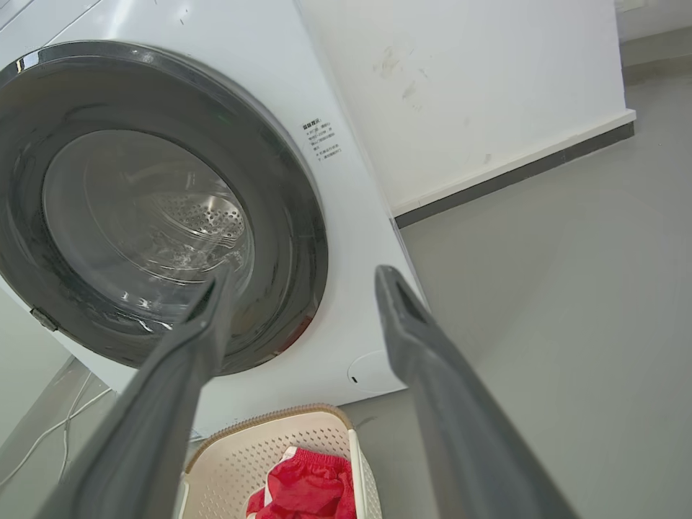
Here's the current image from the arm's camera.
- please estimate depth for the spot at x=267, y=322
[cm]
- The depth is 49.5 cm.
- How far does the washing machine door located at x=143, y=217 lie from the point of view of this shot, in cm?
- Roughly 50.0 cm.
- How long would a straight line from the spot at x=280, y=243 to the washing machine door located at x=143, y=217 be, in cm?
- They're about 23.9 cm apart.
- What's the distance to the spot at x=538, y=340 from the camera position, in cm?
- Looks like 67.6 cm.
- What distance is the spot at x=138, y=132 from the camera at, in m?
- Around 0.391 m.
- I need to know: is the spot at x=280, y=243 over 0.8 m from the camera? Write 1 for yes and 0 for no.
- 0
